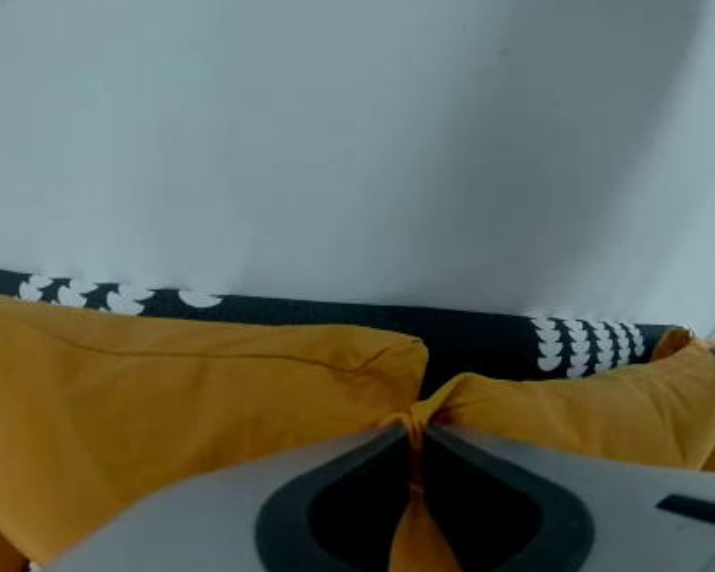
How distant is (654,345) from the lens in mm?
324

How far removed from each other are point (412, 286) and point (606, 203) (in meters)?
0.237

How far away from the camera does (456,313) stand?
10.78 inches

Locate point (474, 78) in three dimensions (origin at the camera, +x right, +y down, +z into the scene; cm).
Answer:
(7.5, -14.8, 14.8)

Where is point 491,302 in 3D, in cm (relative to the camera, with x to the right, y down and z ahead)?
(15.4, 1.9, 28.2)

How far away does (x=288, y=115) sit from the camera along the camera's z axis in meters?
0.163

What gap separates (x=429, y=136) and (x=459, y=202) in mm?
61

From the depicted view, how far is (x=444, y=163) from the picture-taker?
18.6cm

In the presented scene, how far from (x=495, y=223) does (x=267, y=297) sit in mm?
220

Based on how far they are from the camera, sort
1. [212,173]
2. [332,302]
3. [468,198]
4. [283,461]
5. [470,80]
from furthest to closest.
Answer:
[332,302] > [468,198] > [212,173] > [470,80] > [283,461]

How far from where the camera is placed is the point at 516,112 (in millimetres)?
160

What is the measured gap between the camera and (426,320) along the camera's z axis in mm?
260

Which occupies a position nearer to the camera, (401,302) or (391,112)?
(391,112)

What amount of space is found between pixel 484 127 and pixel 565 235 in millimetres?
157

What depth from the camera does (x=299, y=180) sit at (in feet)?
0.626

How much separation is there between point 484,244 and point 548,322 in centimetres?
16.6

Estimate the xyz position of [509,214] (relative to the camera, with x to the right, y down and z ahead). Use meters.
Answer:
(0.137, -0.068, 0.215)

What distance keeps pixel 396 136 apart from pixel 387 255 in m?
0.099

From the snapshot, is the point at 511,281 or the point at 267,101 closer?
the point at 267,101

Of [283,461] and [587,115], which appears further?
[587,115]

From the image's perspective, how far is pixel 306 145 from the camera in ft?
0.577

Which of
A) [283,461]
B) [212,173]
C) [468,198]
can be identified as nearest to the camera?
[283,461]

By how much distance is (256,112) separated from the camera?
0.160m
